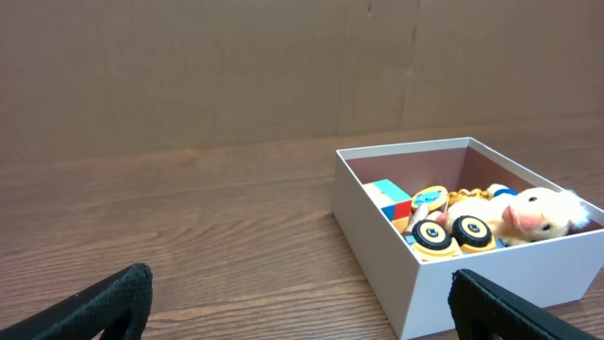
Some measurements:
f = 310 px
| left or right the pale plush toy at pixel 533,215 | right |
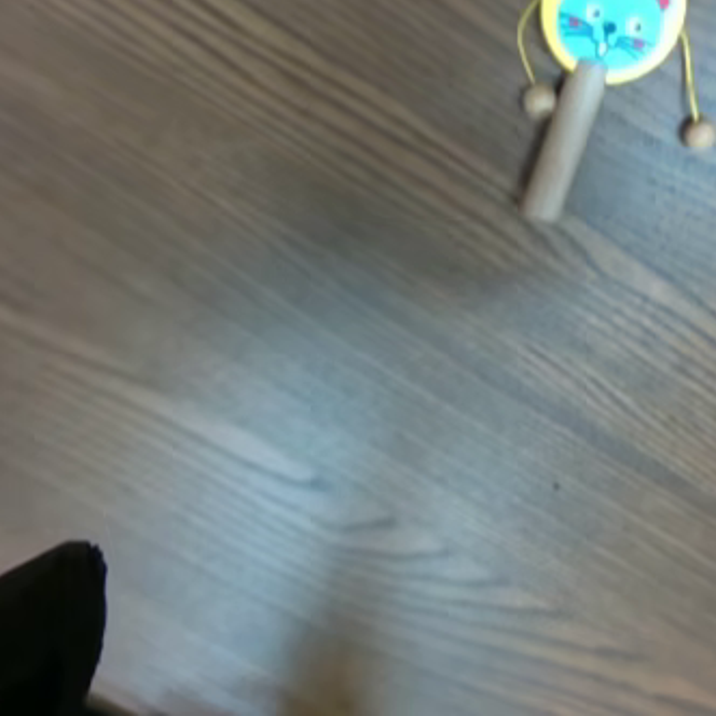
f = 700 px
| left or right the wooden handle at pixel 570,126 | right |
